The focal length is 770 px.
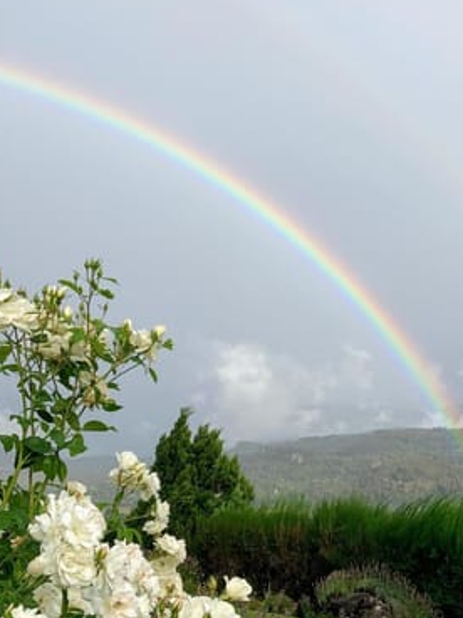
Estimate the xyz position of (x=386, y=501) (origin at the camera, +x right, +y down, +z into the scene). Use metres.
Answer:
(2.27, 2.82, 11.01)

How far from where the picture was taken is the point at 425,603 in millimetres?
9023

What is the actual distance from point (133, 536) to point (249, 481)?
13108 mm

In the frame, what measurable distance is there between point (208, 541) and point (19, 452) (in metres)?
9.87

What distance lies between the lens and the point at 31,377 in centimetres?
255

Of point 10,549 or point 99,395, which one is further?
point 99,395

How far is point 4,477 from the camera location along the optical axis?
254 cm

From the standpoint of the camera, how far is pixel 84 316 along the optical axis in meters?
2.64

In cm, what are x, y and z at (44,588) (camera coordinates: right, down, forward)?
(-47, 70, 191)

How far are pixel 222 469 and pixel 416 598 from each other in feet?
20.1

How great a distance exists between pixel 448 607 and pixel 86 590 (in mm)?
8487

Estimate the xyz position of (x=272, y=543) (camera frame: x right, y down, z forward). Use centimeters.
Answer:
(60, 346, 1112)

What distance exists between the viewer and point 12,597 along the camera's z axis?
71.7 inches

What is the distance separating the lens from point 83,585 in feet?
5.48

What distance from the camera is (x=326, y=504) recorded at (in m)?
11.4

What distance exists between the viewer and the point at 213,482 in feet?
48.0

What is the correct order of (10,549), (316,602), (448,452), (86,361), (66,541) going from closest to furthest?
(66,541)
(10,549)
(86,361)
(316,602)
(448,452)

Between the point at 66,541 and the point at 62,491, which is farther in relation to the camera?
the point at 62,491

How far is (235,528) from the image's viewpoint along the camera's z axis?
11585mm

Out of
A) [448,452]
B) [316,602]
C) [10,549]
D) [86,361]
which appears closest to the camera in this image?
[10,549]

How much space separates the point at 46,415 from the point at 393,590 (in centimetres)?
773

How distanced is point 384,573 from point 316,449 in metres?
46.2

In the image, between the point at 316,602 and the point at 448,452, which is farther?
the point at 448,452
